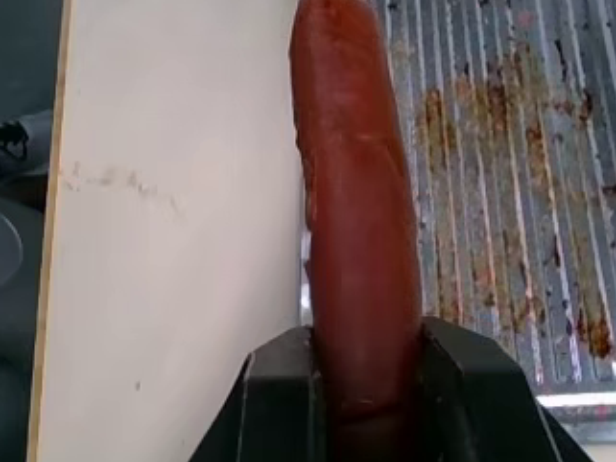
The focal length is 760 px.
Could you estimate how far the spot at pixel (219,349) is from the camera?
26 cm
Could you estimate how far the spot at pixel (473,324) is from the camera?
25 cm
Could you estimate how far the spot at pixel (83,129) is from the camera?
31 cm
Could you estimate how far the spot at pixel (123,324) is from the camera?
27 cm
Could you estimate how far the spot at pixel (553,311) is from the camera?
25 cm
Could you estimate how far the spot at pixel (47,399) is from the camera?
26 cm
